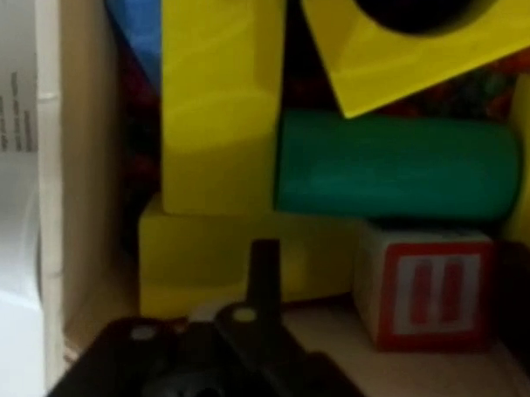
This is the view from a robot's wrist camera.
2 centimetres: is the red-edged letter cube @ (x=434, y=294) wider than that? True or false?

True.

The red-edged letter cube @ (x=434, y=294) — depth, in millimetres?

About 157 millimetres.

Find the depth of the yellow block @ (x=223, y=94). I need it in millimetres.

149 millimetres, roughly.

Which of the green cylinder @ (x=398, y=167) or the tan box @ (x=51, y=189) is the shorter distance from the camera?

The tan box is closer.

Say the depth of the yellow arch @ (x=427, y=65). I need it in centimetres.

Maybe 14.6 centimetres.

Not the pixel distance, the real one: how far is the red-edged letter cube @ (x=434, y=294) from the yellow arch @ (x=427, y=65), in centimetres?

Looks like 5.5 centimetres.

